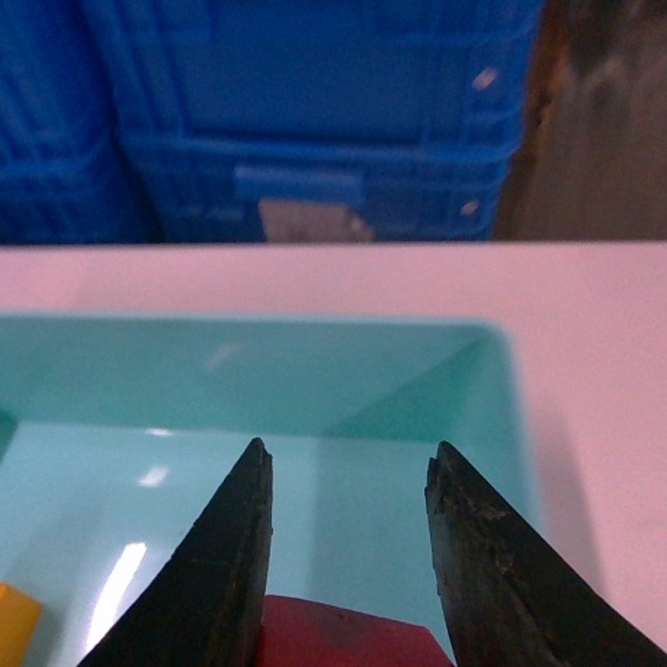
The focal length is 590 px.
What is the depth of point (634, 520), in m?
0.291
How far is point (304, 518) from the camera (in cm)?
30.4
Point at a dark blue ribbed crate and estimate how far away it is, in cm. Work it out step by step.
Position in the image: (403, 57)
Edge pixels: (106, 63), (526, 63)
Size in pixels = 526 − 106 = 420 px
Real size ≈ 29.2 cm
Depth = focal length × real size ÷ size in pixels = 590 × 29.2 ÷ 420 = 41.0 cm
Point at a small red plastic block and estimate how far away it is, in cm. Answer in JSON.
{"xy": [305, 634], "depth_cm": 7.7}
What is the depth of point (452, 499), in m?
0.087
